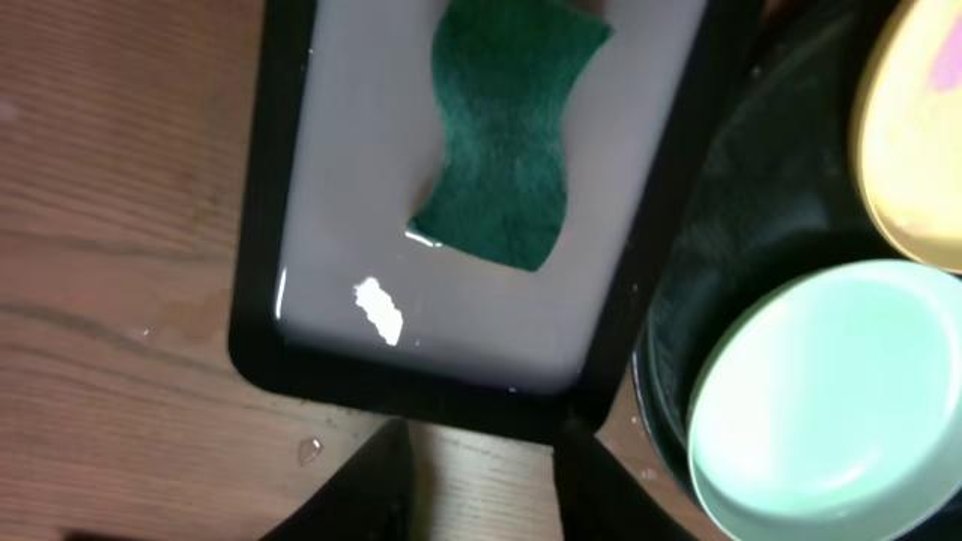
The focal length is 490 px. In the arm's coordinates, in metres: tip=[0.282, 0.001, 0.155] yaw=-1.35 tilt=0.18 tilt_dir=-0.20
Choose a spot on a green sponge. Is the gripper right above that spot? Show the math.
Green sponge: at (516, 45)
Where the gripper would land: (461, 260)
Offset right in the image ~ 0.023 m
Offset up in the image ~ 0.090 m
Image right, in the arm's axes = (cos(yaw), sin(yaw)) = (cos(-1.35), sin(-1.35)) = (0.219, -0.976)
Image up, in the arm's axes = (-sin(yaw), cos(yaw)) = (0.976, 0.219)
Move = offset right * image right + offset up * image up = 0.023 * (0.219, -0.976) + 0.090 * (0.976, 0.219) = (0.093, -0.003) m
Target = tip + move = (0.282, 0.001) + (0.093, -0.003) = (0.375, -0.002) m
Distance to move = sqrt(0.093**2 + (-0.003)**2) = 0.093 m
Lined up (within 0.02 m)? 0.093 >= 0.02, so no
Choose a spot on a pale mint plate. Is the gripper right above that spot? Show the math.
Pale mint plate: at (827, 423)
Where the gripper would land: (461, 260)
Offset right in the image ~ 0.220 m
Offset up in the image ~ -0.110 m
Image right, in the arm's axes = (cos(yaw), sin(yaw)) = (cos(-1.35), sin(-1.35)) = (0.219, -0.976)
Image up, in the arm's axes = (-sin(yaw), cos(yaw)) = (0.976, 0.219)
Move = offset right * image right + offset up * image up = 0.220 * (0.219, -0.976) + (-0.110) * (0.976, 0.219) = (-0.059, -0.239) m
Target = tip + move = (0.282, 0.001) + (-0.059, -0.239) = (0.223, -0.238) m
Distance to move = sqrt((-0.059)**2 + (-0.239)**2) = 0.246 m
Lined up (within 0.02 m)? 0.246 >= 0.02, so no
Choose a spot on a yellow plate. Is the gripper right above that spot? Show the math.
Yellow plate: at (907, 126)
Where the gripper would land: (461, 260)
Offset right in the image ~ 0.220 m
Offset up in the image ~ 0.060 m
Image right, in the arm's axes = (cos(yaw), sin(yaw)) = (cos(-1.35), sin(-1.35)) = (0.219, -0.976)
Image up, in the arm's axes = (-sin(yaw), cos(yaw)) = (0.976, 0.219)
Move = offset right * image right + offset up * image up = 0.220 * (0.219, -0.976) + 0.060 * (0.976, 0.219) = (0.107, -0.202) m
Target = tip + move = (0.282, 0.001) + (0.107, -0.202) = (0.389, -0.201) m
Distance to move = sqrt(0.107**2 + (-0.202)**2) = 0.229 m
Lined up (within 0.02 m)? 0.229 >= 0.02, so no
